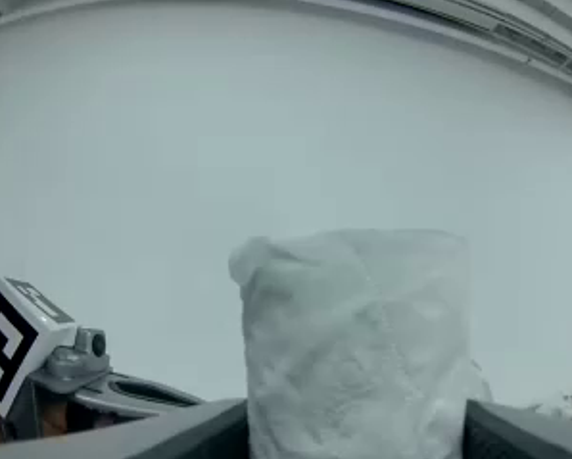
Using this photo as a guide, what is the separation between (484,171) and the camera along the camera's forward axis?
1102mm

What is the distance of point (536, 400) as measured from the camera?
838 millimetres

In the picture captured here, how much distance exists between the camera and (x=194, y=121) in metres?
1.132

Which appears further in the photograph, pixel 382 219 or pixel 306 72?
pixel 306 72

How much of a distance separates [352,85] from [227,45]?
59.3 centimetres

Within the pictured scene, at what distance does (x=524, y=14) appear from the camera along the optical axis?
974mm

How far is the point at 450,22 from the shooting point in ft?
4.033

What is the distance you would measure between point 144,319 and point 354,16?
1652 millimetres

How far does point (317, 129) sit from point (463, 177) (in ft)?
2.157

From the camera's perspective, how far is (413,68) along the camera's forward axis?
1232 mm

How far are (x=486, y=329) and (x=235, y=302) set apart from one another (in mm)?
980

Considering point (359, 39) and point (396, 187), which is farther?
point (359, 39)

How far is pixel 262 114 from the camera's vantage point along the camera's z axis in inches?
44.91

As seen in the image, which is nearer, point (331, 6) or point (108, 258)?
point (108, 258)

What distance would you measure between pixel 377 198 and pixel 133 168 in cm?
93.1

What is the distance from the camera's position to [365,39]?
126.7 cm

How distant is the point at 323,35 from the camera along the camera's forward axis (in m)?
1.262

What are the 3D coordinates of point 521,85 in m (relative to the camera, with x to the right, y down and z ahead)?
(1.314, -0.897, 1.258)

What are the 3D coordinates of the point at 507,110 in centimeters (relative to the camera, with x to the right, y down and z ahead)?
(113.4, -67.4, 120.2)

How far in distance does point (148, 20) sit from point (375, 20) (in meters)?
1.138

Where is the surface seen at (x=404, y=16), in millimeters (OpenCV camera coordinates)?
(533, -1094, 1212)
